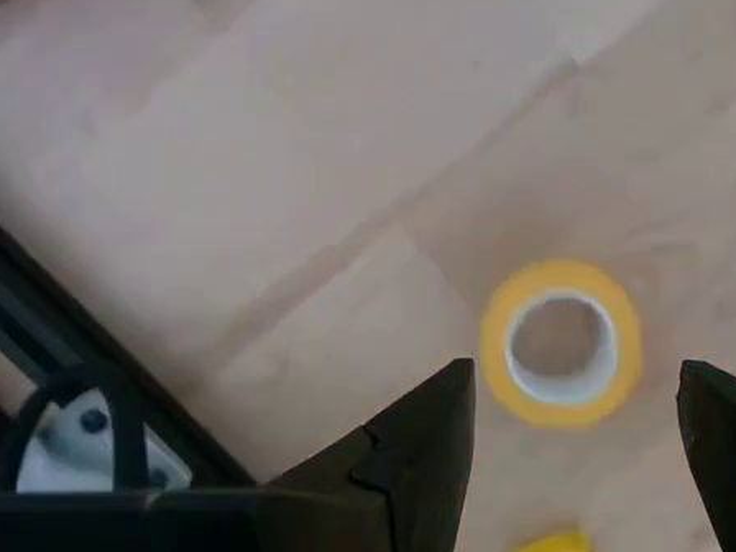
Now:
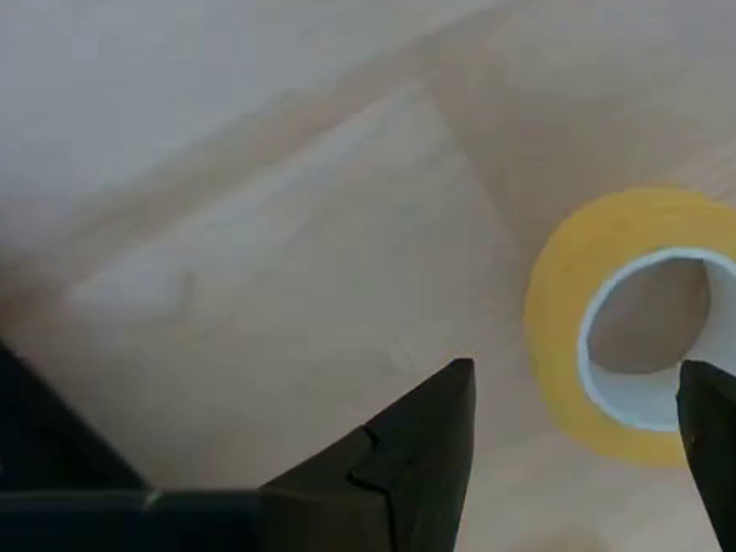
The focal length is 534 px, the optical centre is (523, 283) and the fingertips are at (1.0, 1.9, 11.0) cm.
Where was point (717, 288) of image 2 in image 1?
[593, 317]
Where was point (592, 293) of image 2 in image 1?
[507, 320]
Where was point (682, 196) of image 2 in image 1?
[563, 260]
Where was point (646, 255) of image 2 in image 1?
[537, 294]
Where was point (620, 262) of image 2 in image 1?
[521, 299]
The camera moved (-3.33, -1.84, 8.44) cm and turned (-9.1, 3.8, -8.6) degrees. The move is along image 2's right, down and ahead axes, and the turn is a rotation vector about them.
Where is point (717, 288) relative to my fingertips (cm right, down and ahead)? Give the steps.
Same point in image 1: (593, 317)
Lens distortion: small
Without the rotation = (593, 317) rotated by (9.1, -3.8, 8.6) degrees = (558, 240)
Shift in x = 558 - 717 = -159 px
Pixels from centre = 558 - 523 = 35 px
Depth = (focal length × move right - pixels from centre × move ahead) / shift = (534 × (-3.33) - 35 × 8.44) / (-159) = (-1778.22 - 295.4) / (-159) = -2073.62 / (-159) = 13.0 cm
Right of the camera = (x - centre x) × depth / focal length = (717 - 523) × 13.0 / 534 = 4.7 cm
Down from the camera = (y - centre y) × depth / focal length = (288 - 283) × 13.0 / 534 = 0.1 cm
Offset = (right, down, depth) - fingertips = (4.7, 0.1, 13.0) - (1.0, 1.9, 11.0) = (3.7, -1.8, 2.0) cm
Between the fingers? no
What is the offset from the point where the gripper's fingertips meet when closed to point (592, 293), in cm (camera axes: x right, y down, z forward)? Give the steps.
Same point in image 1: (507, 320)
Lens distortion: small
Without the rotation = (507, 320) rotated by (9.1, -3.8, 8.6) degrees = (472, 230)
Shift in x = 472 - 592 = -120 px
Pixels from centre = 472 - 523 = -51 px
Depth = (focal length × move right - pixels from centre × move ahead) / shift = (534 × (-3.33) - (-51) × 8.44) / (-120) = (-1778.22 - (-430.44)) / (-120) = -1347.78 / (-120) = 11.2 cm
Right of the camera = (x - centre x) × depth / focal length = (592 - 523) × 11.2 / 534 = 1.4 cm
Down from the camera = (y - centre y) × depth / focal length = (293 - 283) × 11.2 / 534 = 0.2 cm
Offset = (right, down, depth) - fingertips = (1.4, 0.2, 11.2) - (1.0, 1.9, 11.0) = (0.4, -1.7, 0.2) cm
Between the fingers? maybe
